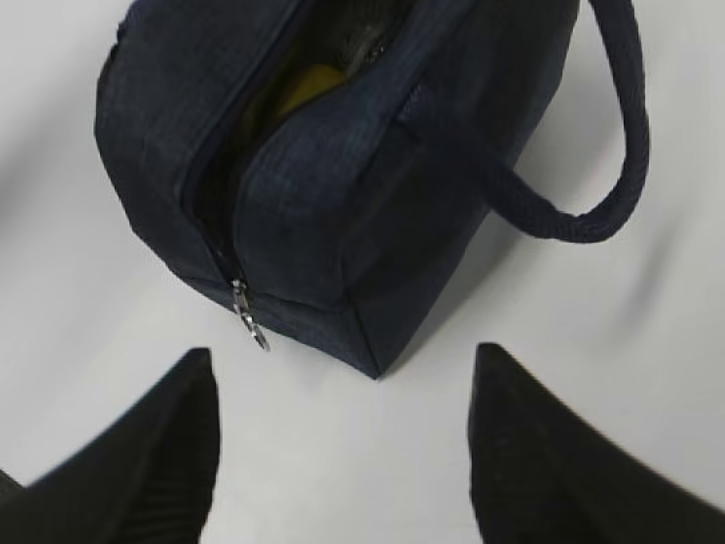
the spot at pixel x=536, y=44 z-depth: 28 cm
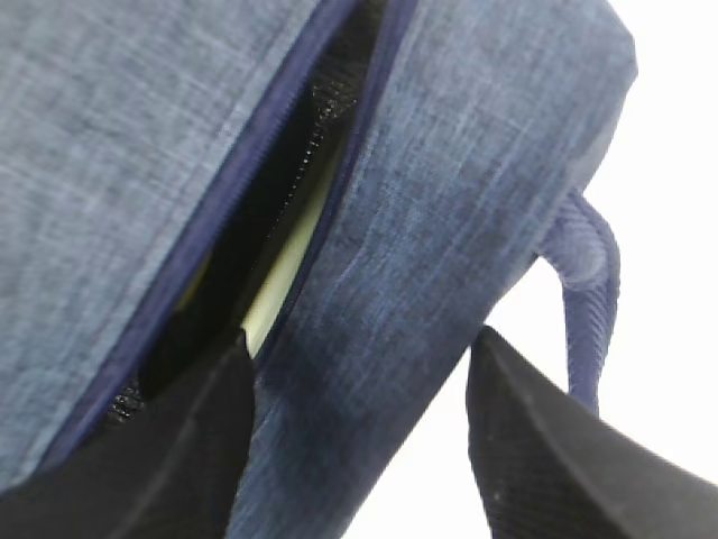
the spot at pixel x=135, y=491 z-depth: 6 cm
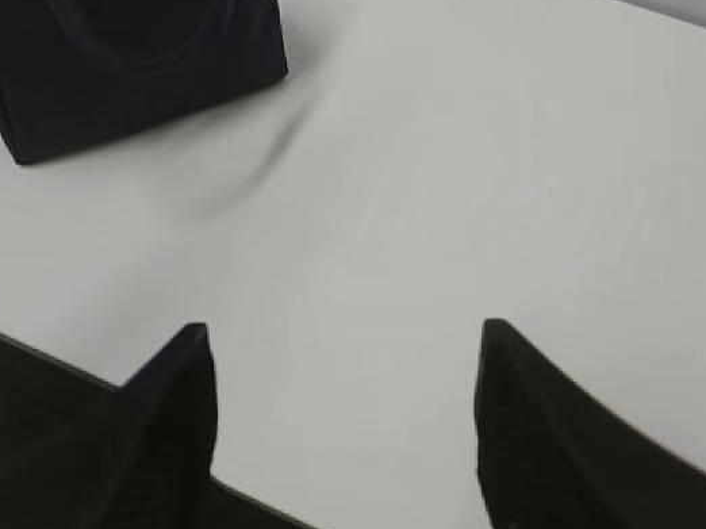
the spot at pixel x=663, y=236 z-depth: 53 cm
